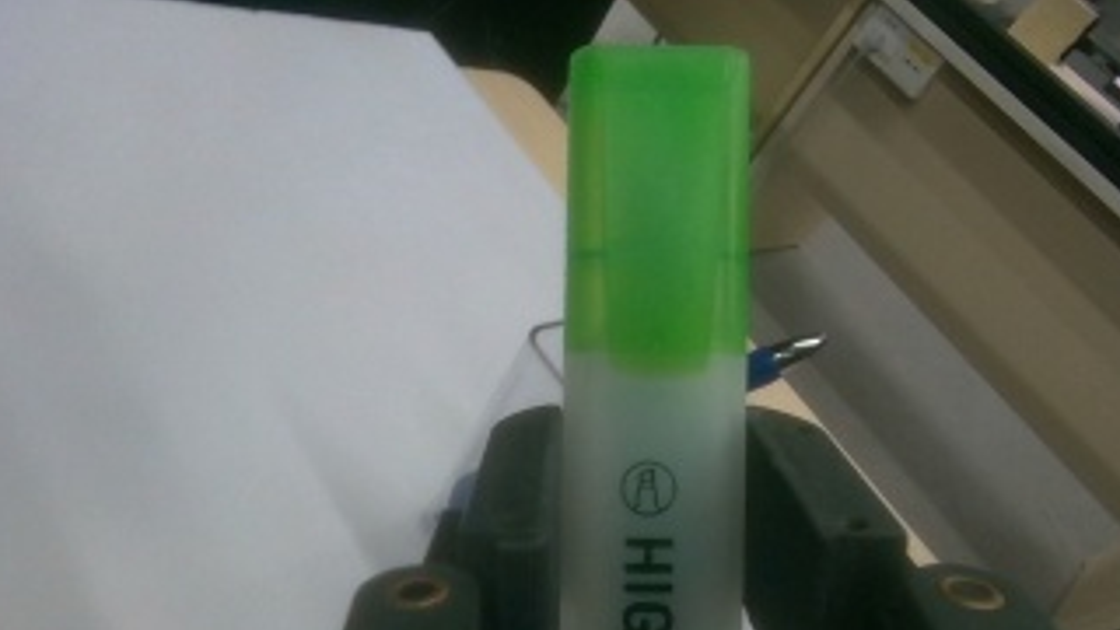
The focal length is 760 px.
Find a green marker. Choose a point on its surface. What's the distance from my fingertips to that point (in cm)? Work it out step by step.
Where the fingertips would meet: at (643, 461), depth ~ 11.2 cm
Green marker: at (659, 99), depth ~ 7.9 cm
Ahead = object depth - fingertip depth = 7.9 - 11.2 = -3.3 cm
Right of the fingertips ~ -0.1 cm
Down from the fingertips ~ -4.0 cm
Total distance = sqrt(ahead**2 + right**2 + down**2) = sqrt((-3.3)**2 + (-0.1)**2 + (-4.0)**2) = 5.2 cm
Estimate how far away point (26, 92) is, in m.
0.314
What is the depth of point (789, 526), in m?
0.075
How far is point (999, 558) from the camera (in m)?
1.726
